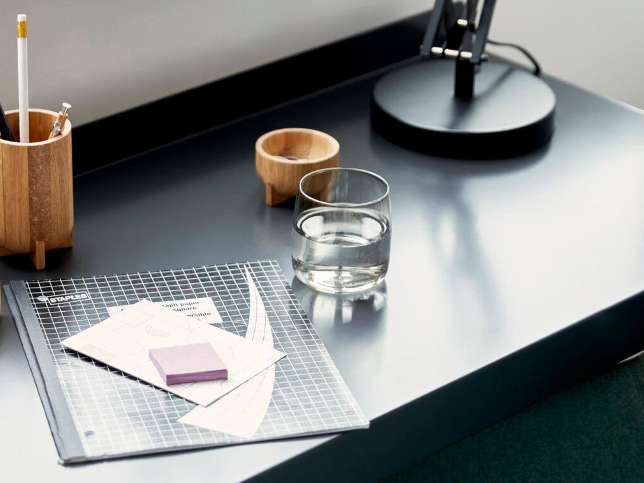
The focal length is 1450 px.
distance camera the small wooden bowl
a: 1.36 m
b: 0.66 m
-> a
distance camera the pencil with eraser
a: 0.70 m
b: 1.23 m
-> b
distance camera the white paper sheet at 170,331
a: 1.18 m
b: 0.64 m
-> a
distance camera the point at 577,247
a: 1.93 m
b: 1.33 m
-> b
